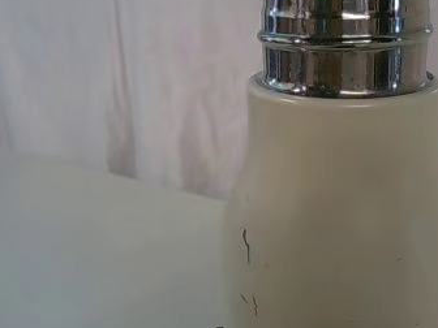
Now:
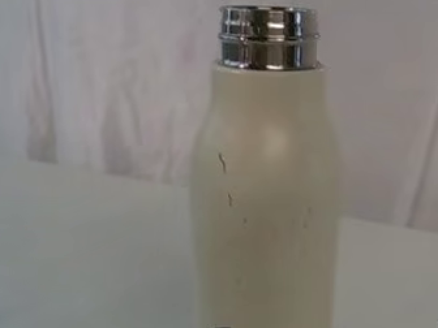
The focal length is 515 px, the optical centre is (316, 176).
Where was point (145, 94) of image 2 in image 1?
[223, 103]
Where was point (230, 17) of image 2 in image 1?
moved
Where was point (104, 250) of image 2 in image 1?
[171, 291]
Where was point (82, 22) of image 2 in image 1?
[160, 26]
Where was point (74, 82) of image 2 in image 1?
[152, 90]
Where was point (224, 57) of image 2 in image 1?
moved
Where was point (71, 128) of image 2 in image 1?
[148, 138]
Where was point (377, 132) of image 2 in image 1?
out of view
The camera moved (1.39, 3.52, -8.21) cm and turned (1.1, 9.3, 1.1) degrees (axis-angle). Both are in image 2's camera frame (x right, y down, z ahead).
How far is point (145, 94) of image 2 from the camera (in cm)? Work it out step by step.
In image 1: (223, 103)
Lens distortion: small
With the camera's turn undone = (223, 103) rotated by (-1.1, -9.3, -1.1) degrees = (132, 113)
Disparity in y = 113 − 94 = 19 px
Pixels from centre = 113 − 176 = -63 px
Depth = (focal length × move down − pixels from centre × move ahead) / disparity = (515 × 3.52 − (-63) × (-8.21)) / 19 = (1812.8 − 517.23) / 19 = 1295.57 / 19 = 68.2 cm
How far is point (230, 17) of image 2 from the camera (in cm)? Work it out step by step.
In image 1: it moved, so can't triangulate
Depth by eye ≈ 19.0 cm
